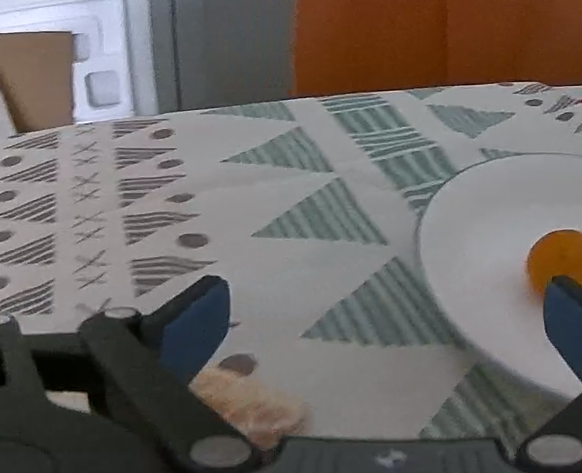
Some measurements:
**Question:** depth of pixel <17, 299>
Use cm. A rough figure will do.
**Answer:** 30 cm or so.

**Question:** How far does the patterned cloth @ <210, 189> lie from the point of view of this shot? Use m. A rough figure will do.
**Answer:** The patterned cloth @ <210, 189> sits about 0.38 m away.

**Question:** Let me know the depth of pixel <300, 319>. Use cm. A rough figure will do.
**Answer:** Roughly 29 cm from the viewpoint.

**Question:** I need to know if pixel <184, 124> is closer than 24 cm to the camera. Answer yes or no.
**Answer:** no

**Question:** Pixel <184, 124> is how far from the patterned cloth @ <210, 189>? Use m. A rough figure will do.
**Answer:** It comes to 0.10 m.

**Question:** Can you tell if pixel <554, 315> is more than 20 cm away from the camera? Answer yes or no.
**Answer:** no

